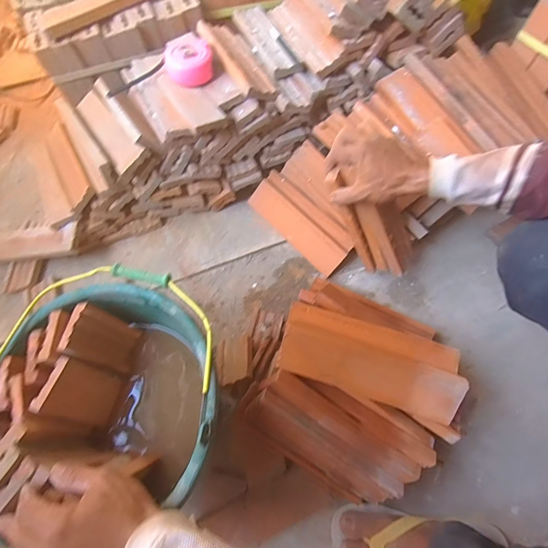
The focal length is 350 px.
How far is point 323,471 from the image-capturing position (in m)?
0.489

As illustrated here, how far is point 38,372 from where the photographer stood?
0.413m

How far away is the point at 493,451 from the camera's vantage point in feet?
1.839

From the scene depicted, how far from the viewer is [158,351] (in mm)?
521

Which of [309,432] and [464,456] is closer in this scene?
[309,432]

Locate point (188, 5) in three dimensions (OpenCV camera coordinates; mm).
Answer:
(-173, -540, 696)

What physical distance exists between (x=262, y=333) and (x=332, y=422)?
21.9 cm

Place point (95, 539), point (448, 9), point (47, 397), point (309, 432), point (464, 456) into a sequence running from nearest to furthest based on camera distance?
point (95, 539) → point (47, 397) → point (309, 432) → point (464, 456) → point (448, 9)

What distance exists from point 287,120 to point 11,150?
70.6cm

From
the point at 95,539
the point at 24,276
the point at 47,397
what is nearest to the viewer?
the point at 95,539

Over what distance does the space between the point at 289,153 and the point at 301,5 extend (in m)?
0.285

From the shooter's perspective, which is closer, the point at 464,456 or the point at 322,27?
the point at 464,456

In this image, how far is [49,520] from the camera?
0.302m

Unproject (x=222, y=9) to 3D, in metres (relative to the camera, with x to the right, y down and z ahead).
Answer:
(-0.112, -0.572, 0.747)

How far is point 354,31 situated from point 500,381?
2.189 feet

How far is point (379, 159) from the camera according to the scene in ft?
1.491

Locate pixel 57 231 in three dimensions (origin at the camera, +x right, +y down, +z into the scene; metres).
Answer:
(-0.417, -0.082, 0.667)

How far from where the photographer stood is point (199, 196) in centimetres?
69.8

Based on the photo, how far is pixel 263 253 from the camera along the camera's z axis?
2.367 ft

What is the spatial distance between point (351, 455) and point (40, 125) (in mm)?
1038

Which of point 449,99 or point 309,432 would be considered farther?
point 449,99

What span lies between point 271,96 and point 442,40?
0.356 metres

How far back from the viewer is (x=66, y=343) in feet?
1.388
